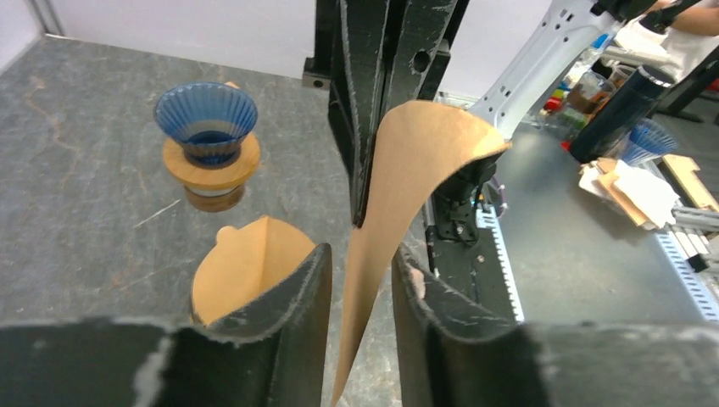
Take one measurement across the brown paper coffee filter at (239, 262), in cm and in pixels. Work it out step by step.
True span ~ 9.7 cm
Edge pixels: (191, 294), (293, 227)
Span in the image = sqrt((293 - 191)**2 + (294 - 227)**2) = 122 px
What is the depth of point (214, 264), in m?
0.292
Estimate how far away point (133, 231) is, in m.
0.477
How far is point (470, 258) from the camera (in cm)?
57.1
